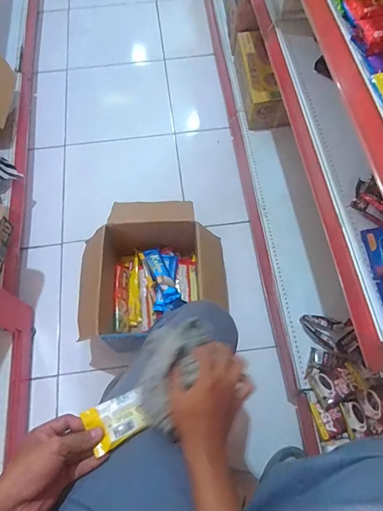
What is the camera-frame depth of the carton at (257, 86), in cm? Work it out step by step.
Opposite edges: (246, 31), (268, 129)
True size across the view: about 32.9 cm
Size in the image = sqrt((268 - 246)^2 + (129 - 31)^2) = 100 px
Focal length: about 360 px
Depth = focal length * true size / size in the image = 360 * 32.9 / 100 = 118.4 cm
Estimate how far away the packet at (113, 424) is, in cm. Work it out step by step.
Opposite edges: (82, 423), (140, 398)
True size across the view: about 7.9 cm
Size in the image = sqrt((140 - 82)^2 + (423 - 398)^2) = 63 px
Depth = focal length * true size / size in the image = 360 * 7.9 / 63 = 45.1 cm
